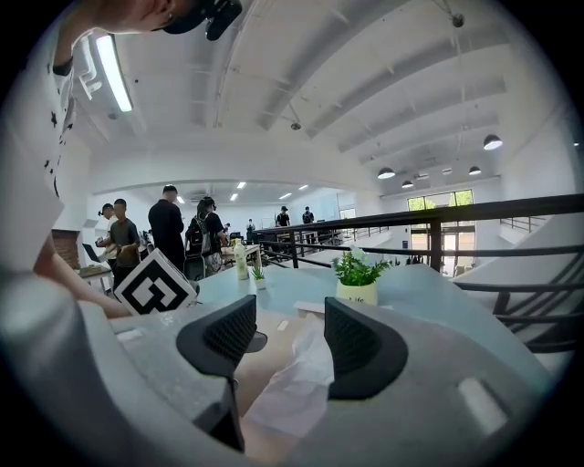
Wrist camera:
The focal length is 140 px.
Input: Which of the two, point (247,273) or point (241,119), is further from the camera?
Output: point (241,119)
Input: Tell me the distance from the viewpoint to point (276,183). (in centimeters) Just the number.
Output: 334
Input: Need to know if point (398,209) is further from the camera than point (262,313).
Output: yes
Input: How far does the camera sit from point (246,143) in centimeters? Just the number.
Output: 288
